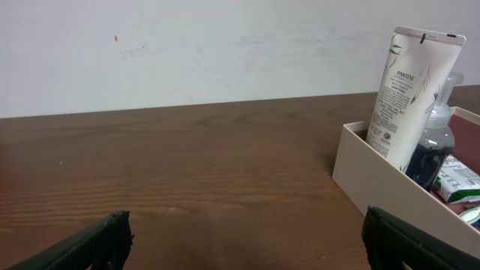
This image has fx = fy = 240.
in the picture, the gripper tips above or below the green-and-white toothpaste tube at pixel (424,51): below
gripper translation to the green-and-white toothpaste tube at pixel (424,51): right 16.8cm; up 4.4cm; forward 16.4cm
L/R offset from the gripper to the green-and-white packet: right 27.2cm
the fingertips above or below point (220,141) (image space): below
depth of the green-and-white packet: 30.4cm
